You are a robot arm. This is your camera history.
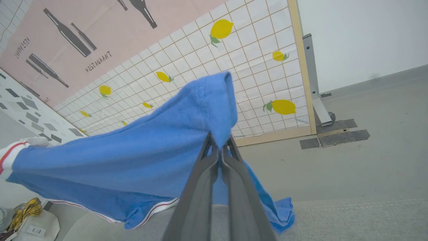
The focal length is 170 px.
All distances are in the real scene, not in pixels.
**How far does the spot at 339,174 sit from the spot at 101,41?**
38.3in

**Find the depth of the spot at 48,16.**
21.4in

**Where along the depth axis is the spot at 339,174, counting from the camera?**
22.2in

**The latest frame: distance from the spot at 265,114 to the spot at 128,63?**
23.3in

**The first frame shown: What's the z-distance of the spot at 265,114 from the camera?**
27.8in

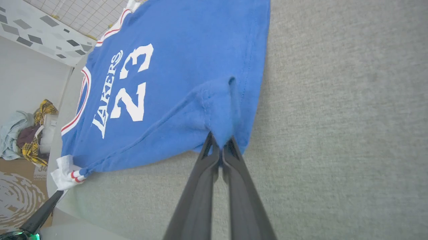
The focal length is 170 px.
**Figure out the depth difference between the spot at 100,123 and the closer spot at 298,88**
6.3in

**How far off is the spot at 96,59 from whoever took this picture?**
15.4in

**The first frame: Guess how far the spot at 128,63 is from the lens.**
25.1in

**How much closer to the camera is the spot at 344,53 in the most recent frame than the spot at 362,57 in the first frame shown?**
21.1in

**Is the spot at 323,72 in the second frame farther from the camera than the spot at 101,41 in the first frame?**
no

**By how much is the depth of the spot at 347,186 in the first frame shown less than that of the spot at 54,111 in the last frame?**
29.2in

